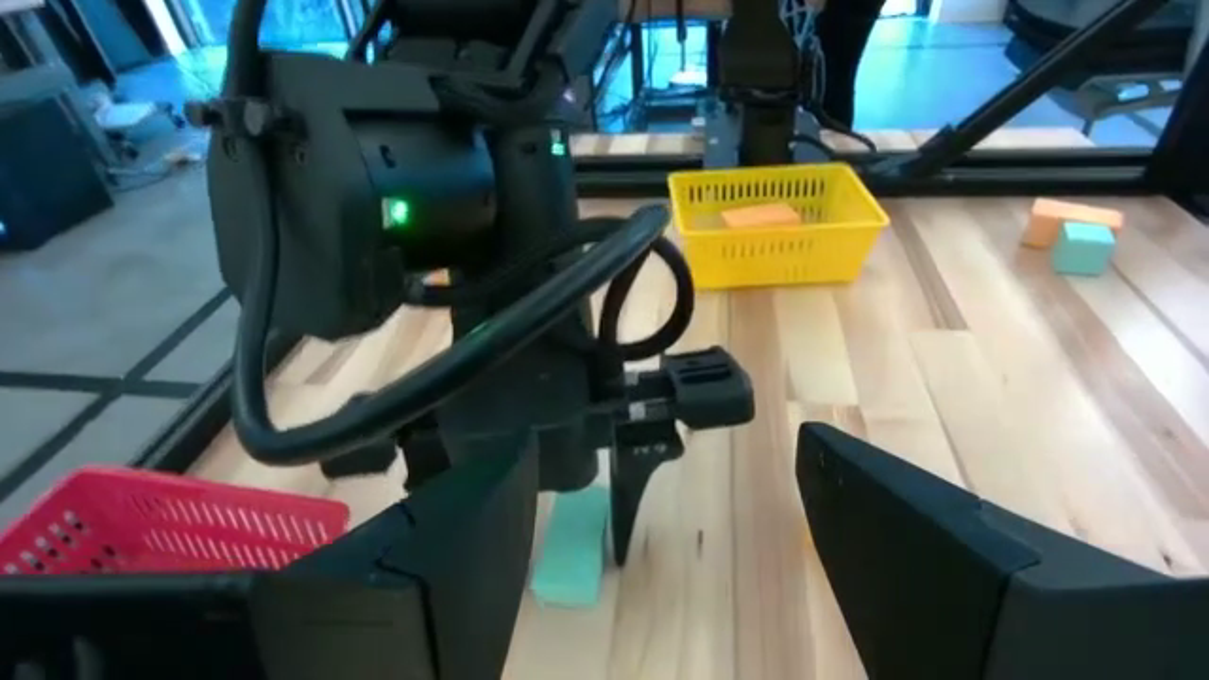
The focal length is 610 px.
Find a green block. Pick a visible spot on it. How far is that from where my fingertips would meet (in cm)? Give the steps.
Where the fingertips would meet: pixel (667, 453), depth ≈ 11.0 cm
Green block: pixel (1081, 254), depth ≈ 45.9 cm
Forward = object depth - fingertip depth = 45.9 - 11.0 = 34.9 cm
Right of the fingertips ≈ 34.7 cm
Down from the fingertips ≈ -8.9 cm
Straight-line distance = √(forward² + right² + down²) = √(34.9² + 34.7² + (-8.9)²) = 50.0 cm
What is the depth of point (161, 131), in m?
3.477
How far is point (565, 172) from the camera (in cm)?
20.8
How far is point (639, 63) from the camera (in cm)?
286.2
